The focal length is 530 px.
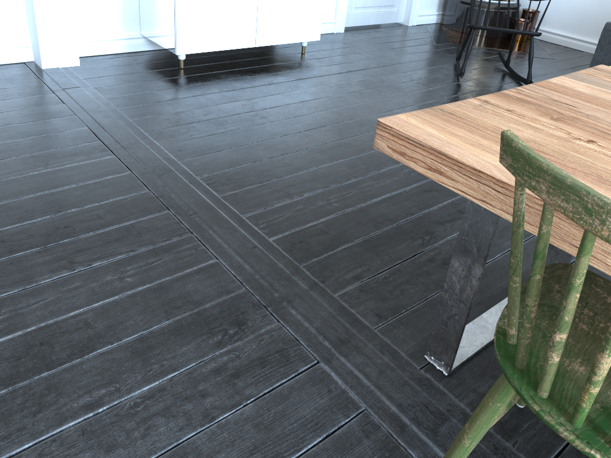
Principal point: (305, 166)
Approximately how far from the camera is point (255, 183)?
221 centimetres

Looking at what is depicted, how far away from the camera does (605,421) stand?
30.8 inches

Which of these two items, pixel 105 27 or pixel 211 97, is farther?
pixel 105 27

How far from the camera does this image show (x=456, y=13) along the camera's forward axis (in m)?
5.42

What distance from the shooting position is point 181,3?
321 cm

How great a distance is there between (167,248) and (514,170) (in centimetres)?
131

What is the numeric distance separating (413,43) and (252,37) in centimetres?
177

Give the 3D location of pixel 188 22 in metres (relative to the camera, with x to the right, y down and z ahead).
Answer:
(-0.73, -0.90, 3.29)

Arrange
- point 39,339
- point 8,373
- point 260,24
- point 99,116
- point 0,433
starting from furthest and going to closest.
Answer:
point 260,24 → point 99,116 → point 39,339 → point 8,373 → point 0,433

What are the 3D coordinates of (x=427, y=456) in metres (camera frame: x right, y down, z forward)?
(0.27, 0.65, 1.18)

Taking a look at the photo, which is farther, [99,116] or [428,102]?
[428,102]

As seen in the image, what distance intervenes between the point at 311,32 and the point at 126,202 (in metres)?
2.40

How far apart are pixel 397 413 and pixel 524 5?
17.4 ft

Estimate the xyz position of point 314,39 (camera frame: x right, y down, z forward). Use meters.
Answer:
(0.07, -0.97, 4.01)

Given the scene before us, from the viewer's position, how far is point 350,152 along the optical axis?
2.58 m

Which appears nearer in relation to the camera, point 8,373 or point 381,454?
point 381,454

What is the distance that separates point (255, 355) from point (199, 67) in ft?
8.25

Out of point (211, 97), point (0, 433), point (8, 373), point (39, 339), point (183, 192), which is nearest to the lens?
point (0, 433)

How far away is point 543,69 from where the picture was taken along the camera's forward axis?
440 centimetres

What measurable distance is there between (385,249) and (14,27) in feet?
8.82

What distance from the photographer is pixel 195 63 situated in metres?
3.61

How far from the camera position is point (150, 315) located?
4.86 feet

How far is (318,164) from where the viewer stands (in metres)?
2.43
